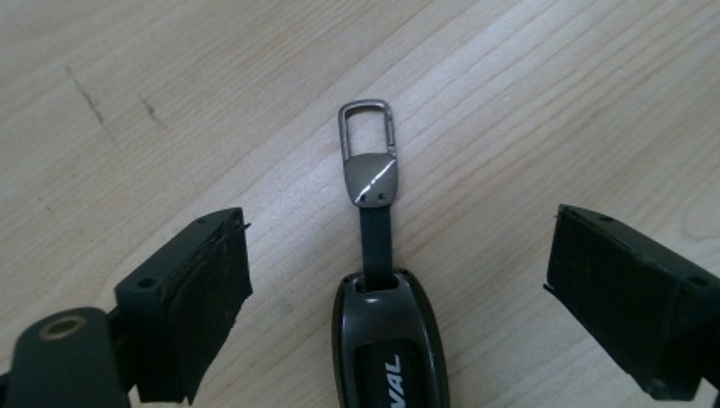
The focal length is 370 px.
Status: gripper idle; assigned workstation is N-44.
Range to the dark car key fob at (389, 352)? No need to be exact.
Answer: 129 mm
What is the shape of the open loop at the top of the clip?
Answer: An elongated rounded rectangle
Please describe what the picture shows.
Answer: The picture shows a dark key fob with a strap and a metal clip lying on a light wooden surface between two black gripper fingers.
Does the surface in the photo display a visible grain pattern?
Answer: Yes, the surface displays a visible grain pattern.
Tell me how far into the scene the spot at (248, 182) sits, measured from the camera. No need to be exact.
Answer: 154 mm
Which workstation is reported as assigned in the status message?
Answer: The assigned workstation is N-44.
